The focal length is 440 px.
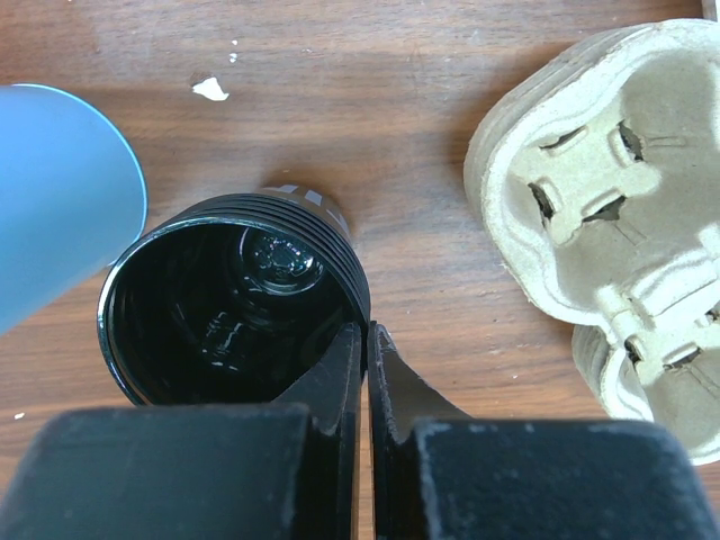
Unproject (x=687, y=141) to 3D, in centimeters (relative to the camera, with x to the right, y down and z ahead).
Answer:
(12.7, -5.4, 17.3)

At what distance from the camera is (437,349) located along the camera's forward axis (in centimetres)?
29.0

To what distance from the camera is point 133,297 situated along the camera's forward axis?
0.504ft

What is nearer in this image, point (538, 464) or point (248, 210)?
point (538, 464)

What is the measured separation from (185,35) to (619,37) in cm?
19.5

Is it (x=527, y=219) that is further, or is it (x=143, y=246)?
(x=527, y=219)

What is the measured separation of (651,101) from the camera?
0.179 metres

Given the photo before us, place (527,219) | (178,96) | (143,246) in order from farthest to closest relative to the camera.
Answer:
(178,96) > (527,219) > (143,246)

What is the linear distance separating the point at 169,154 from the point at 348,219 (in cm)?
10.5

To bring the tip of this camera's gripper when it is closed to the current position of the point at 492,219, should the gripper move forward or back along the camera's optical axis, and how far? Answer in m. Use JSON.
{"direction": "forward", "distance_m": 0.023}

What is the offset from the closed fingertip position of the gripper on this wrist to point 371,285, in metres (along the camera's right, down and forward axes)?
(0.003, -0.013, 0.123)

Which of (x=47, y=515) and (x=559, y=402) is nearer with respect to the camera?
(x=47, y=515)

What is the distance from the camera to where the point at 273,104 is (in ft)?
0.760

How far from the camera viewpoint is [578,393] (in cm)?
30.1

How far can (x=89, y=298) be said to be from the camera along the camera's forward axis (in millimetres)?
281

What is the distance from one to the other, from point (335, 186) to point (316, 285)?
6.1cm

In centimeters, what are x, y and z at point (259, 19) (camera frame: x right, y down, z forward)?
(-5.4, -12.7, 21.6)

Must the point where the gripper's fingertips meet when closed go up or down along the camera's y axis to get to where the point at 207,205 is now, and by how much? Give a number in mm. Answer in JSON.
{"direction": "up", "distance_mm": 43}

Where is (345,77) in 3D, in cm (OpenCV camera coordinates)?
(-1.2, -10.2, 22.6)

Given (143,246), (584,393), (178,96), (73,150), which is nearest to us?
(143,246)

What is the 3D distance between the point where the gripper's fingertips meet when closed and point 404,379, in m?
0.055

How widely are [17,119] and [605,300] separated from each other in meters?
0.269

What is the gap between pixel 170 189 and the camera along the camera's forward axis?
251 mm

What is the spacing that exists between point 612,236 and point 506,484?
20.6cm

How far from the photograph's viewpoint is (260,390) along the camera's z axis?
184mm

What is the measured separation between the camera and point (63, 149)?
198mm

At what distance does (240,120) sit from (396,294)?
5.24 inches
